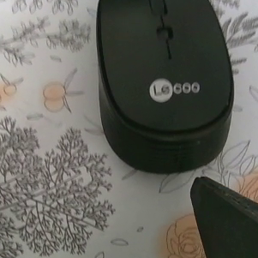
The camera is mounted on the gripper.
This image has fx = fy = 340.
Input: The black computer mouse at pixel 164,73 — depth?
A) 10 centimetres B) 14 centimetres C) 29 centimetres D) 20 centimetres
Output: B
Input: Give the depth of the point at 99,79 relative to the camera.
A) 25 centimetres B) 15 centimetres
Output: B
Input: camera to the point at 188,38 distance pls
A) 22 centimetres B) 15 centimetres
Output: B
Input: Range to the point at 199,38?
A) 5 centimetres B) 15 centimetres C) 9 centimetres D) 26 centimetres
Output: B
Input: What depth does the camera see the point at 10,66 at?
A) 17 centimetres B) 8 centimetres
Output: A
